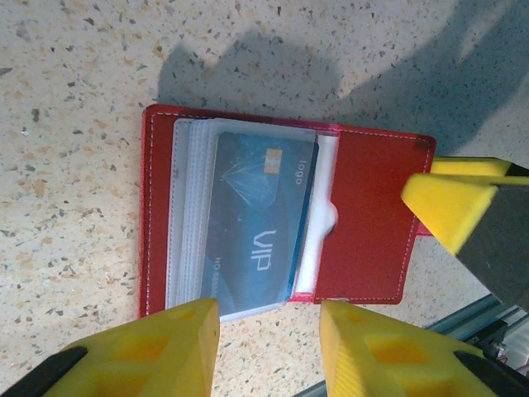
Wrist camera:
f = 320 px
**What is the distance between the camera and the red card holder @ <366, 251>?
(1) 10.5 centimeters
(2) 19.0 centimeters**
2

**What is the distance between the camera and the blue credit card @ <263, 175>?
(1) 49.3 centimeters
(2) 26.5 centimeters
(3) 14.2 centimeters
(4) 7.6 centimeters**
3

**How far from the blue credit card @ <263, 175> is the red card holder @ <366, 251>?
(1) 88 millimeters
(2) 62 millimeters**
1

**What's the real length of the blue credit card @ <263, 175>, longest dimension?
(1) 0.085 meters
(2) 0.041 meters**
1

